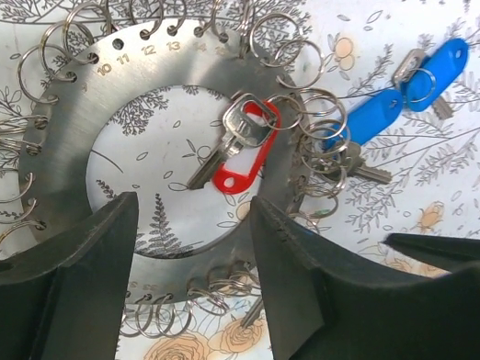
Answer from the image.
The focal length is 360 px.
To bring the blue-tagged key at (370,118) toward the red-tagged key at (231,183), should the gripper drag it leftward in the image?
yes
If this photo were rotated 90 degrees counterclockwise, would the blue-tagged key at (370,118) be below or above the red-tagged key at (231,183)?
above
